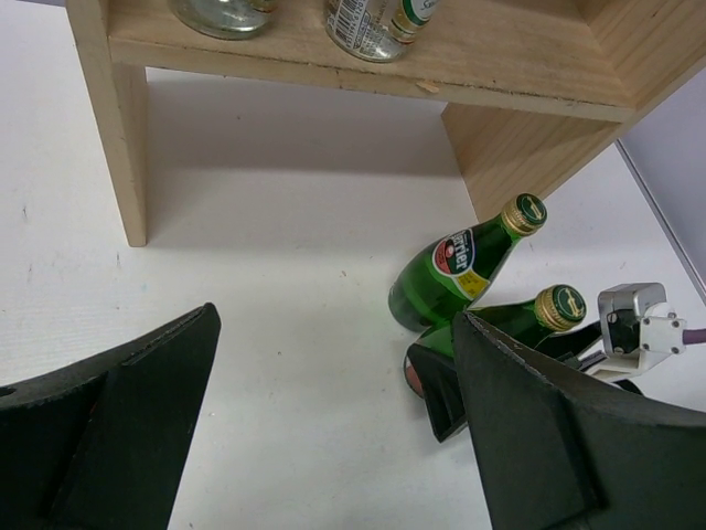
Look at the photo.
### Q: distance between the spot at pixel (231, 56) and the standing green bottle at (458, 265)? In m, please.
0.22

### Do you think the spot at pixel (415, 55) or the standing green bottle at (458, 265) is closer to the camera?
spot at pixel (415, 55)

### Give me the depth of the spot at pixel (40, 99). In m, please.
0.41

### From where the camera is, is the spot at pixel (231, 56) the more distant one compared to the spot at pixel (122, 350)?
yes

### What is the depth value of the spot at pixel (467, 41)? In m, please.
0.30

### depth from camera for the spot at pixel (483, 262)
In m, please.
0.33

